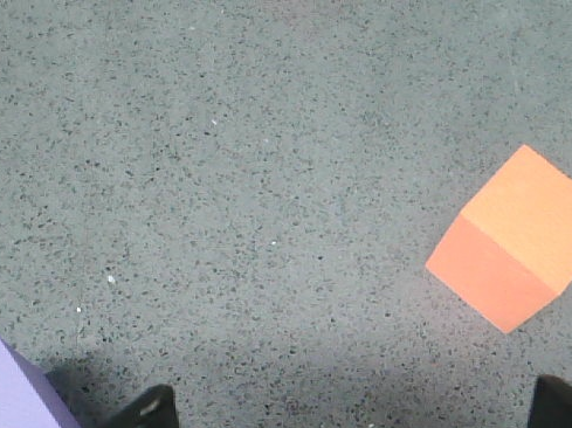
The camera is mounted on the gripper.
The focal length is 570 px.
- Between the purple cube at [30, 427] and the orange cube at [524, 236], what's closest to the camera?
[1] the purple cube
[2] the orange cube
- [1] the purple cube
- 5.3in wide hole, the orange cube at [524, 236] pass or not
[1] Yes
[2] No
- [1] Yes
